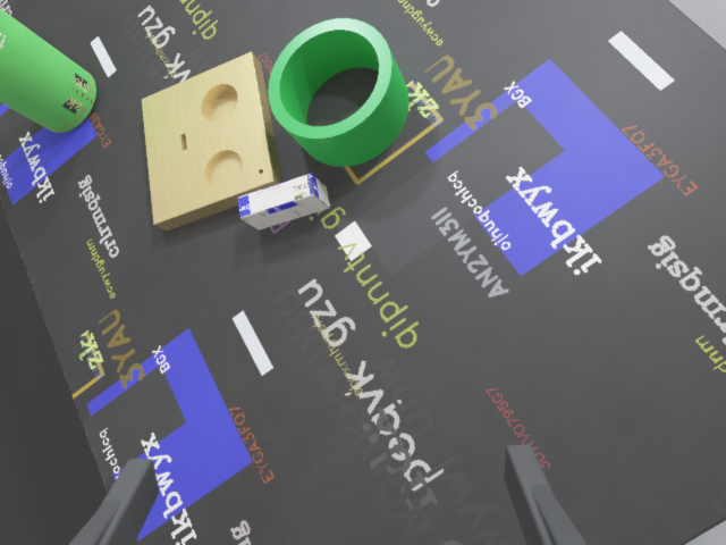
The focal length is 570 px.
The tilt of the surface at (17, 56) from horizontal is 90°.
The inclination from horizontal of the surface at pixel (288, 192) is 0°.
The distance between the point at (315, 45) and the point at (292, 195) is 11.5cm.
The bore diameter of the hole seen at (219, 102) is 3.5cm.
